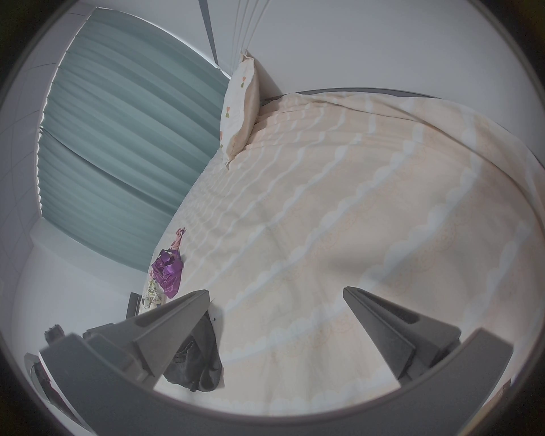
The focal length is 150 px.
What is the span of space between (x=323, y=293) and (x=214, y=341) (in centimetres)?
21.1

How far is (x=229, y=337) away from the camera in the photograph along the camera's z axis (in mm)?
180

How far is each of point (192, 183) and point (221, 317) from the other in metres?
1.647

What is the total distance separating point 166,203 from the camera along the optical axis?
1.548 m

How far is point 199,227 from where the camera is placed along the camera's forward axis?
487 mm

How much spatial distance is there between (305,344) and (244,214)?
0.245 metres

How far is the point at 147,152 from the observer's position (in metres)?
1.152

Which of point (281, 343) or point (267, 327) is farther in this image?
point (267, 327)

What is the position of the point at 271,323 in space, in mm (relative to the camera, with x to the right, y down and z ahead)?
(0, 123, 150)

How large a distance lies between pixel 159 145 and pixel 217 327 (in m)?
1.683

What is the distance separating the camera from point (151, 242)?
170.3cm

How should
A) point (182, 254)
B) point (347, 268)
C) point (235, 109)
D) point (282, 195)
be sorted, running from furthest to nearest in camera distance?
point (182, 254) > point (235, 109) > point (282, 195) > point (347, 268)

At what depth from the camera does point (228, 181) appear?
46.8 cm

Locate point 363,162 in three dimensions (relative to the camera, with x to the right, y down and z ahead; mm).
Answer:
(118, -71, 161)

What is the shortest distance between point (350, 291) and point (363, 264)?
5.2cm

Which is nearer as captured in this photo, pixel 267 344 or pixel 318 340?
pixel 318 340

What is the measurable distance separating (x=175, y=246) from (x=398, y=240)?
0.777 meters

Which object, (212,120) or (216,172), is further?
(212,120)

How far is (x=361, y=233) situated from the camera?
0.130m

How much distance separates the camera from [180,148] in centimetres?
126.2

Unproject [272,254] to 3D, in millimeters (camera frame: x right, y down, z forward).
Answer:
(1, 51, 203)

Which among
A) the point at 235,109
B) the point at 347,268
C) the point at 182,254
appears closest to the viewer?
the point at 347,268

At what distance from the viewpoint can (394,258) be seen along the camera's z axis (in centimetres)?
9.9
